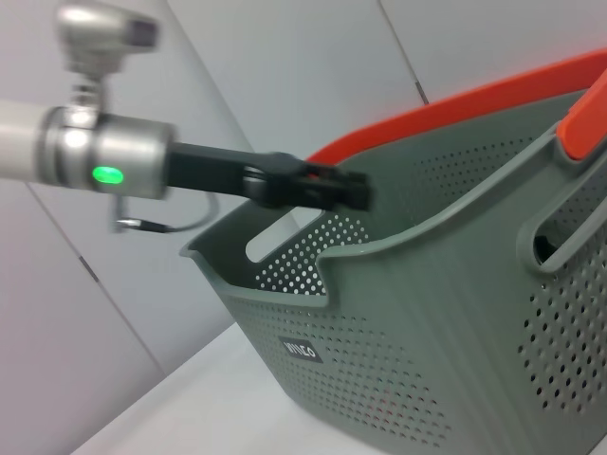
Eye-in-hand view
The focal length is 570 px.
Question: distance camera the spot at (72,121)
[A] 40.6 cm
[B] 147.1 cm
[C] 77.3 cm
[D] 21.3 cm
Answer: [A] 40.6 cm

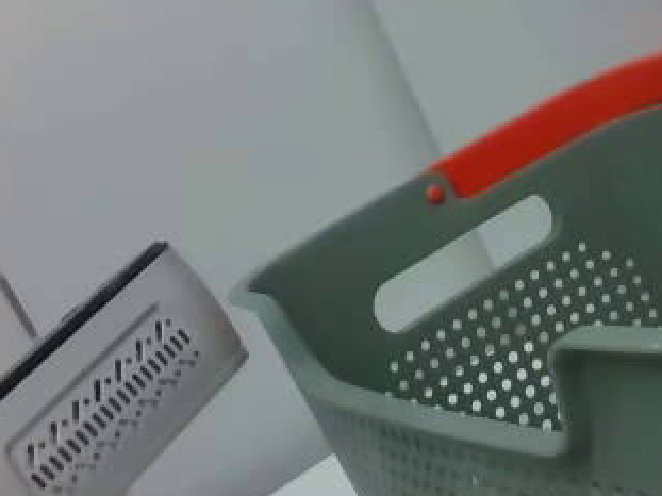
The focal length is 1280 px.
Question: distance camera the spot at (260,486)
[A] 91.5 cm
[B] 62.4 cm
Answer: [A] 91.5 cm

